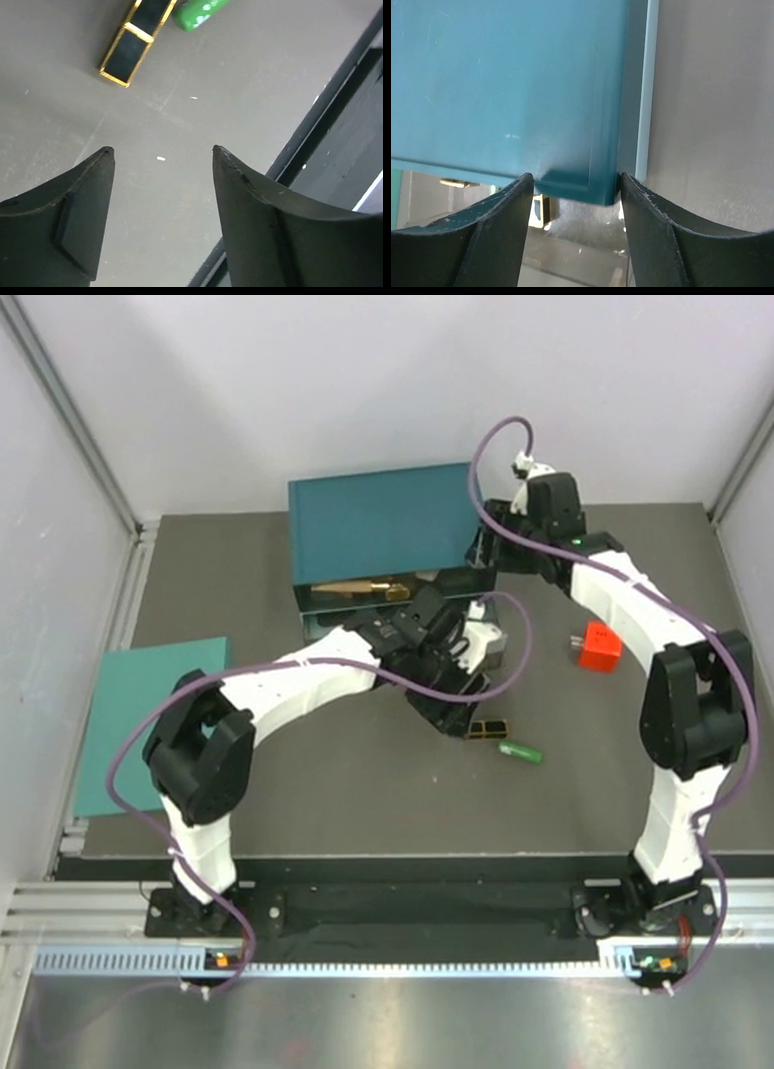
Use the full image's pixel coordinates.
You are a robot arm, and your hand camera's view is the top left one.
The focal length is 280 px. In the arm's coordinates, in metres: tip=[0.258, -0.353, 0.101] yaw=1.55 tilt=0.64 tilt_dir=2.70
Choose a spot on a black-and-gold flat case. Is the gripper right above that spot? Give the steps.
Black-and-gold flat case: pixel (139, 31)
Going straight down, the gripper lands at: (133, 112)
Offset right in the picture: about 0.003 m
Offset up in the picture: about 0.064 m
Picture right, in the arm's axes = (cos(yaw), sin(yaw)) = (cos(1.55), sin(1.55)) = (0.021, 1.000)
Picture up, in the arm's axes = (-sin(yaw), cos(yaw)) = (-1.000, 0.021)
Move = offset right * picture right + offset up * picture up = 0.003 * (0.021, 1.000) + 0.064 * (-1.000, 0.021) = (-0.064, 0.004) m
Goal = tip + move = (0.258, -0.353) + (-0.064, 0.004) = (0.194, -0.349) m
Distance to move = sqrt((-0.064)^2 + 0.004^2) = 0.064 m
Lined up (within 0.02 m)? 0.064 >= 0.02, so no
